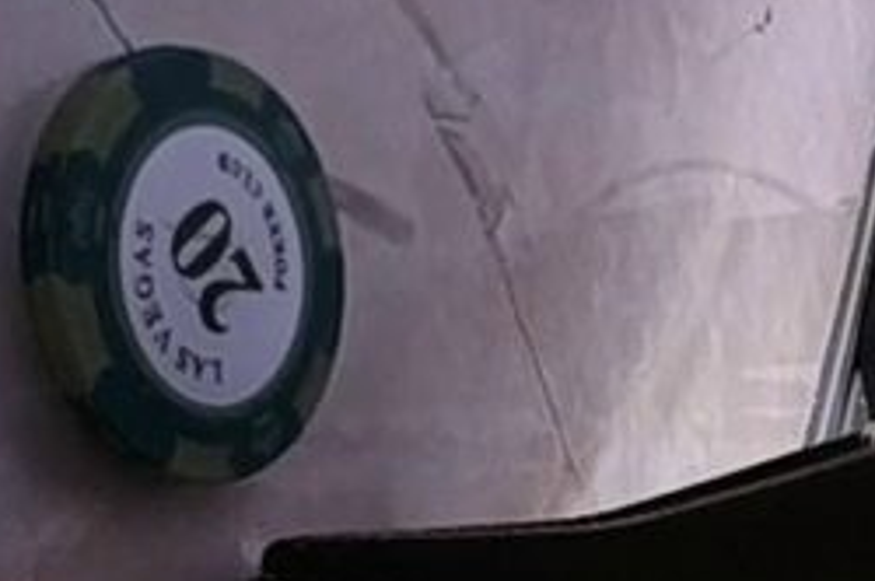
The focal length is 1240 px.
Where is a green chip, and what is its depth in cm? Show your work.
Location: (176, 236)
Edge pixels: (182, 50), (182, 474)
Size in the image = 474 - 50 = 424 px
Actual size ≈ 3.8 cm
Depth = focal length * actual size / size in the image = 1240 * 3.8 / 424 = 11.1 cm
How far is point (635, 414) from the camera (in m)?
0.209
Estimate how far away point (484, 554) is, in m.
0.094
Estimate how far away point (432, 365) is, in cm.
15.4
